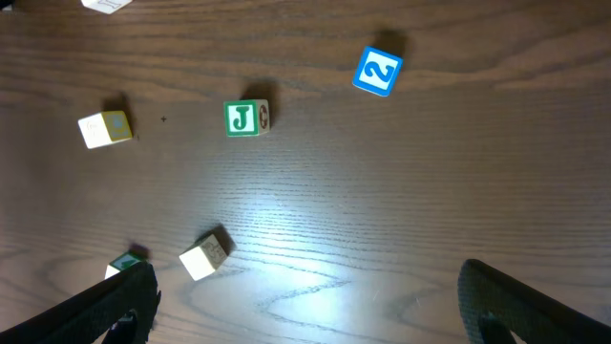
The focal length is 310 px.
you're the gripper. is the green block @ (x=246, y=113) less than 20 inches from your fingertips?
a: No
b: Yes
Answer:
b
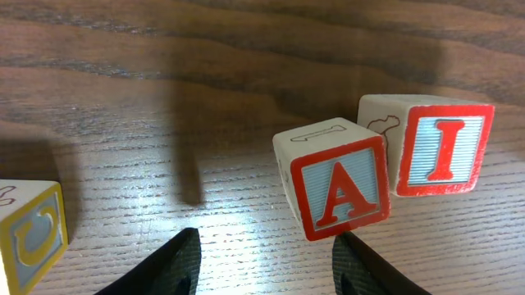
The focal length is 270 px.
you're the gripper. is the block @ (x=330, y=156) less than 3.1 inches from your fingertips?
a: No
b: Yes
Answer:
b
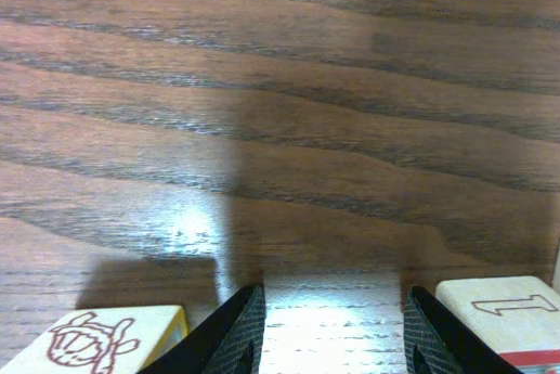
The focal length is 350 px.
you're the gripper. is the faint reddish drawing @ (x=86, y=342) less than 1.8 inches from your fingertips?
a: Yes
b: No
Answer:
b
